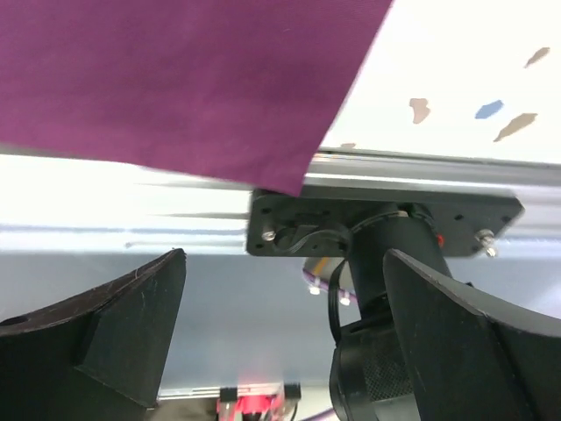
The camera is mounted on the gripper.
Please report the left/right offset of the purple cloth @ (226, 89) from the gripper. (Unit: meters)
left 0.028 m

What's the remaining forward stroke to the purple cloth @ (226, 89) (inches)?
2.7 in

